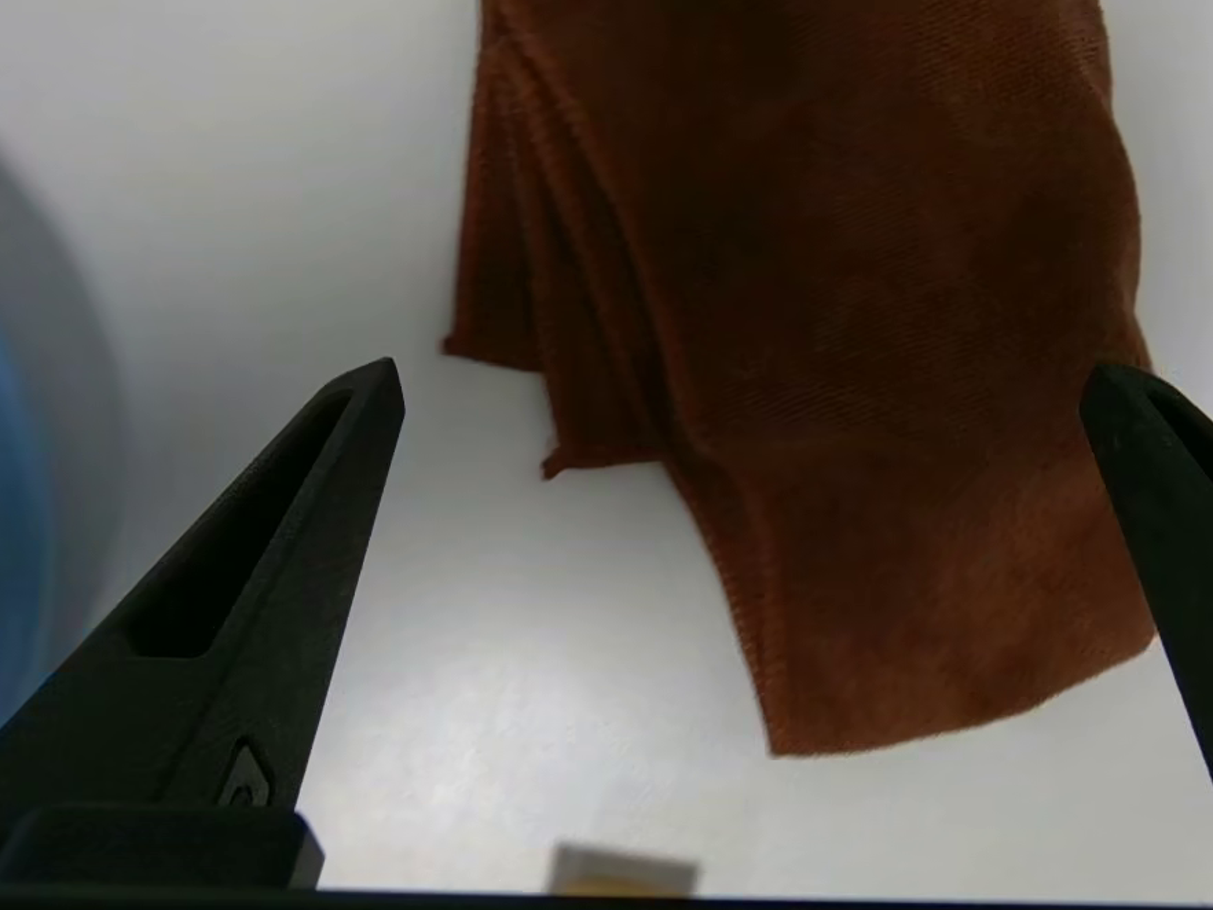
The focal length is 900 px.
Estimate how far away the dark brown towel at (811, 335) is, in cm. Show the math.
Real size ≈ 15.5 cm
Opposite edges: (447, 343), (1137, 329)
Apparent size = √((1137 − 447)² + (343 − 329)²) = 690 px
Distance = focal length × real size ÷ apparent size = 900 × 15.5 ÷ 690 = 20.2 cm
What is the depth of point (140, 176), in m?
0.195
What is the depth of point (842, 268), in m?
0.195
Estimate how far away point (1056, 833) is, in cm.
24.1
